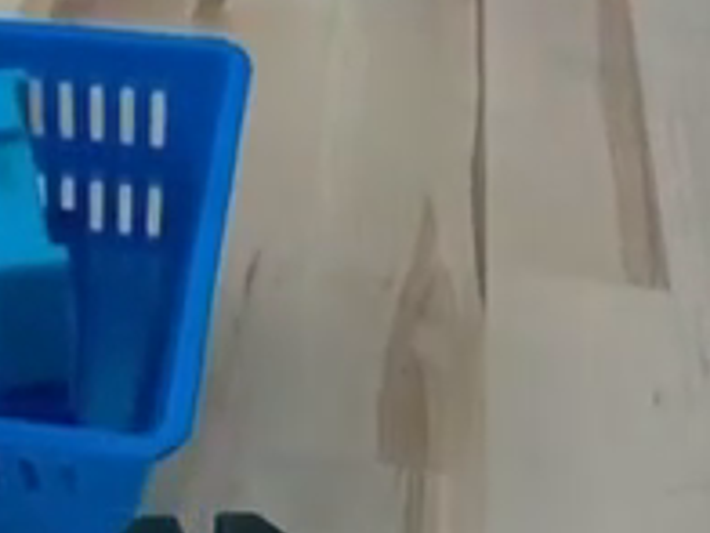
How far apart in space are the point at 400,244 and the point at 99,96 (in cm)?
8.7

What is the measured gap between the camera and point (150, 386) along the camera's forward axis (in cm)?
25.4

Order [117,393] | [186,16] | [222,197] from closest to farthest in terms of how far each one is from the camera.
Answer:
[222,197]
[117,393]
[186,16]

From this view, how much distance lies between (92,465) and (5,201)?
0.207 feet

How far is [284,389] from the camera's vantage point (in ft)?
0.880

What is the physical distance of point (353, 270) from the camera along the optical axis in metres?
0.298

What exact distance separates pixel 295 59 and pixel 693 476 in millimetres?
165

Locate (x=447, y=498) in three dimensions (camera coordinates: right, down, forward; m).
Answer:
(0.018, 0.049, 0.254)

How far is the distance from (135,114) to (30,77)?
0.025 metres

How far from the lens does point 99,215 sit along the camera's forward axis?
0.919 ft

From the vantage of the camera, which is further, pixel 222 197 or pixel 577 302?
pixel 577 302

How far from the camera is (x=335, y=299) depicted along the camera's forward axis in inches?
11.44

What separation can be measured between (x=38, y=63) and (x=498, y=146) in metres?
0.135

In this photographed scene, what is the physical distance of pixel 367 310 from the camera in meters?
0.289

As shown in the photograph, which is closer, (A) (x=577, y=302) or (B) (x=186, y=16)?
(A) (x=577, y=302)

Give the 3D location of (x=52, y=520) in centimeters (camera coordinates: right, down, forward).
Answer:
(-5.5, 4.7, 20.8)

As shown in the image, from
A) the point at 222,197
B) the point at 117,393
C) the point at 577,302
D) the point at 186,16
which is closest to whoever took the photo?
the point at 222,197

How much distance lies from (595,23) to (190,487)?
0.693ft

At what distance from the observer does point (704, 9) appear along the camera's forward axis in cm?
39.6

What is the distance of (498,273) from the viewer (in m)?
0.304

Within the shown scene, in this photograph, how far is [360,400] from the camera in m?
0.270

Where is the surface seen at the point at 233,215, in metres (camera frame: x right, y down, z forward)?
(-0.032, -0.013, 0.307)
